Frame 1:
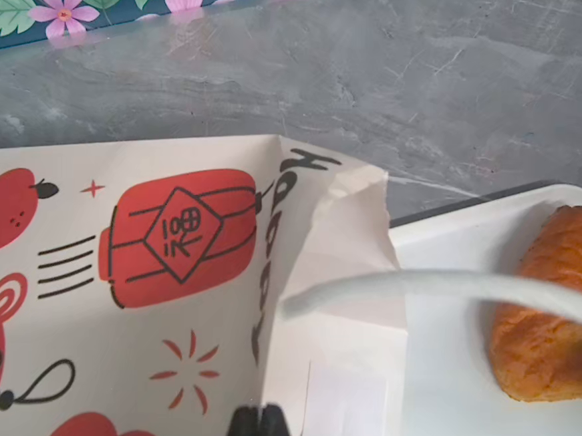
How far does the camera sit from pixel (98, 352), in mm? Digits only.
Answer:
160
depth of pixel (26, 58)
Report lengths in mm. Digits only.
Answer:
395
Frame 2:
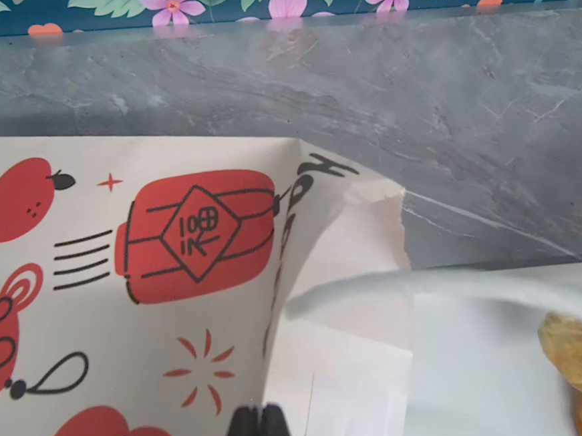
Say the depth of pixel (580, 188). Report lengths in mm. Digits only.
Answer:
404
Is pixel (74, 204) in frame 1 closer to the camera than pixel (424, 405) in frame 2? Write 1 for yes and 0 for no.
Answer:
1
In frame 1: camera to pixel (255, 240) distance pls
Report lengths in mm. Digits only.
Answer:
169
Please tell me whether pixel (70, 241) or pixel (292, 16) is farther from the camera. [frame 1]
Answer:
pixel (292, 16)
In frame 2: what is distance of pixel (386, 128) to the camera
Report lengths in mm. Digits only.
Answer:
407
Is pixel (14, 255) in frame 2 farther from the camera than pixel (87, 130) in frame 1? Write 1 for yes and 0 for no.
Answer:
0
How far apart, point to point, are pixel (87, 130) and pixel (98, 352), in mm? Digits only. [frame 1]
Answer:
257
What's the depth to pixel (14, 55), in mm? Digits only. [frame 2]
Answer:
389
